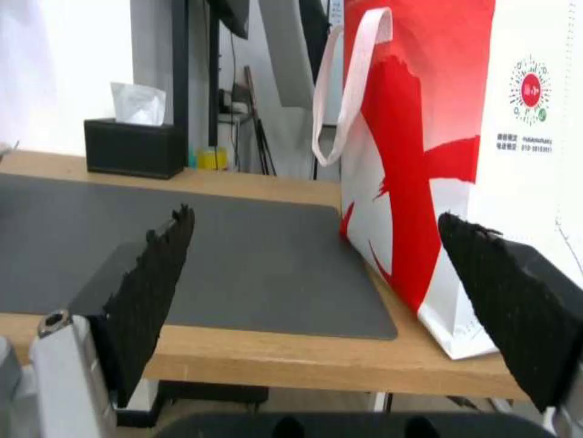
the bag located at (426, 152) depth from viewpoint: 0.277 meters
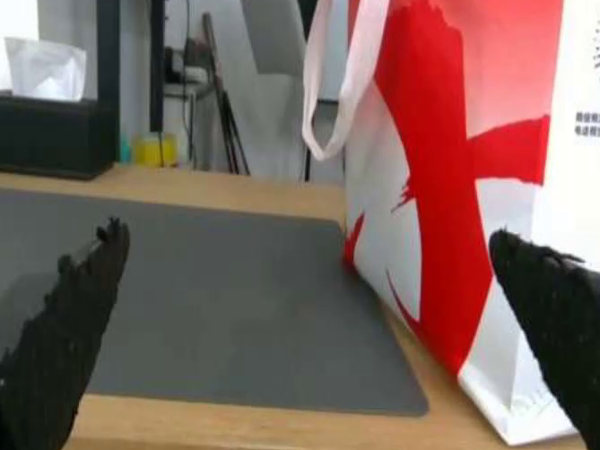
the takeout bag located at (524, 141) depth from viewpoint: 0.267 meters
